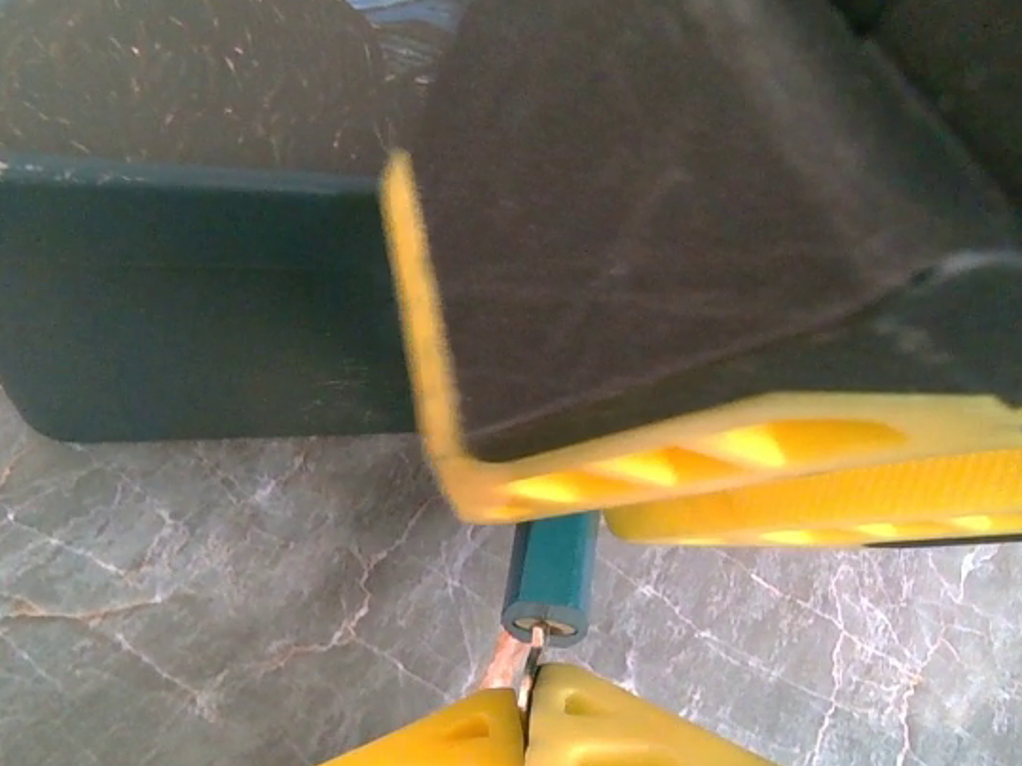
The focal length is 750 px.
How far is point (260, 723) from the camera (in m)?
0.129
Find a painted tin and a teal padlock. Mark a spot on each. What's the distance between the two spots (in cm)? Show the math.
Painted tin: pixel (169, 302), depth ≈ 10.3 cm
Teal padlock: pixel (550, 577), depth ≈ 9.5 cm
Difference in the image plane ≈ 6.4 cm
Depth difference = 10.3 - 9.5 = 0.8 cm
Straight-line distance = sqrt(difference in the image plane^2 + depth difference^2) = sqrt(6.4^2 + 0.8^2) = 6.4 cm
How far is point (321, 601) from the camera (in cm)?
14.1
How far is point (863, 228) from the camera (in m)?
0.031
